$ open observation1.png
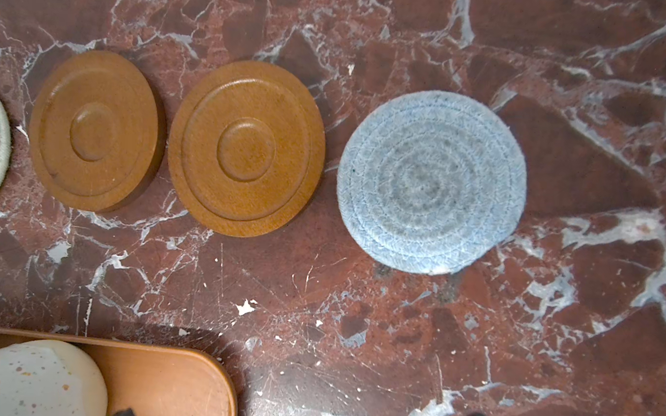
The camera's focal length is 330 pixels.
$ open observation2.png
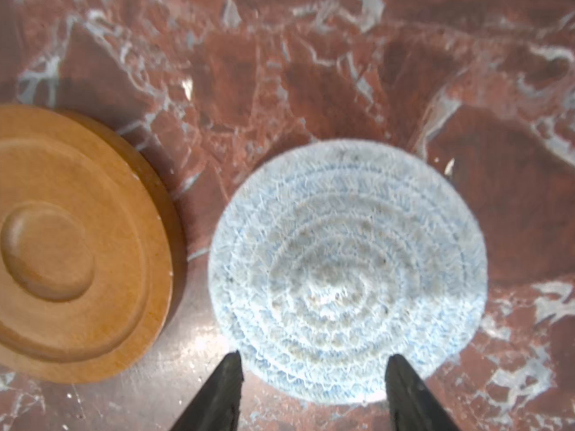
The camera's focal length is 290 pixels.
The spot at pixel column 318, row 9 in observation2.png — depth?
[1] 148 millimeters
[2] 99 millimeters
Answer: 2
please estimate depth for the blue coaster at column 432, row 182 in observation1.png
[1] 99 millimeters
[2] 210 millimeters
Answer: 2
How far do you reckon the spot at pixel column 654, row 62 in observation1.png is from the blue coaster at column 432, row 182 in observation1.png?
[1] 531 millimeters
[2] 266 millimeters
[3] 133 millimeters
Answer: 3
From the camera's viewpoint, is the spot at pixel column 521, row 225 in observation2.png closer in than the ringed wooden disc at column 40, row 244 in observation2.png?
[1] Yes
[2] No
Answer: 1
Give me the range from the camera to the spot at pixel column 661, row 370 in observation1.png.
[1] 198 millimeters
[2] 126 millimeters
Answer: 1
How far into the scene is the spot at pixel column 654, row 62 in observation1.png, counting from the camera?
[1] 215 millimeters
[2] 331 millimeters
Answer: 1
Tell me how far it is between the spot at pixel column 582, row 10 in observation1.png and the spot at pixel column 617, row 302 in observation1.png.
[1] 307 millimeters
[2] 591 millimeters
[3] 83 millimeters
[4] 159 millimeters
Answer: 4
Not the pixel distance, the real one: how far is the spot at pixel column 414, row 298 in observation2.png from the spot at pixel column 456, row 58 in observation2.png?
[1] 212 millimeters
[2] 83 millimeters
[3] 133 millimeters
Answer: 2
